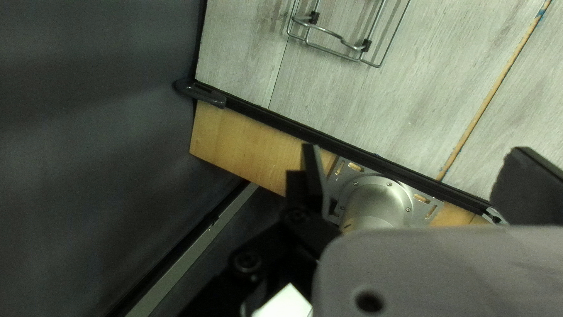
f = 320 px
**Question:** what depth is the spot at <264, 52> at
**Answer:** 0.538 metres

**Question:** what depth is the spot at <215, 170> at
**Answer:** 0.787 metres

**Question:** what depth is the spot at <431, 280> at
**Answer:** 0.068 metres

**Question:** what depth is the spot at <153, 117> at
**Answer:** 0.547 metres

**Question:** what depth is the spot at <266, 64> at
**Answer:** 0.544 metres

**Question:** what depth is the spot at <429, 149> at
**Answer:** 0.501 metres

